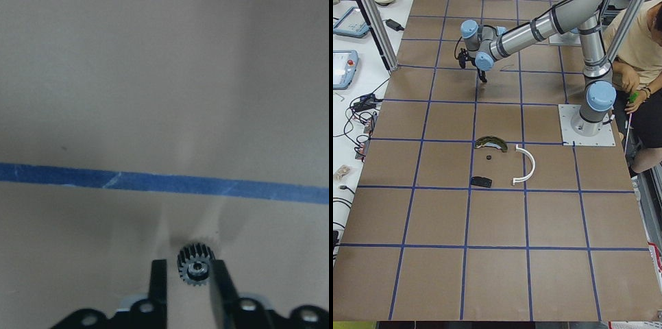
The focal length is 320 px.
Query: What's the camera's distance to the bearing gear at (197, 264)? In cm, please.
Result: 17.5
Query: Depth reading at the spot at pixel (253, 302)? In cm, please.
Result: 11.3
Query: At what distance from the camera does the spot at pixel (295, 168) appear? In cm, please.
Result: 16.9
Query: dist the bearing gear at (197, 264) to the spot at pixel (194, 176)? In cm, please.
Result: 5.0
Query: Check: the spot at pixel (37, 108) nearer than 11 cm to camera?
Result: No.
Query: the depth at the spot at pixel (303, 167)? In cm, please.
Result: 16.9
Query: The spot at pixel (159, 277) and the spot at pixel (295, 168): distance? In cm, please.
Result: 9.1
